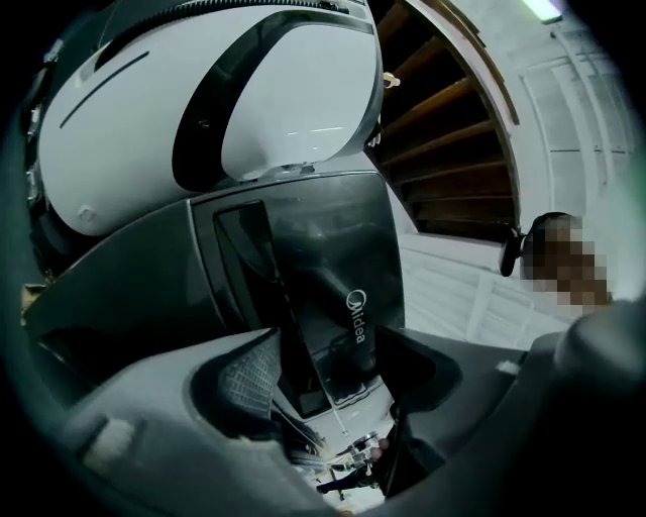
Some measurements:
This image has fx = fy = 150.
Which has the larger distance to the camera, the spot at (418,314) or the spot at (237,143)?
spot at (418,314)
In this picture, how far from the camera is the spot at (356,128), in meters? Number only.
0.286
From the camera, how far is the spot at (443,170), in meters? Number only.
0.985
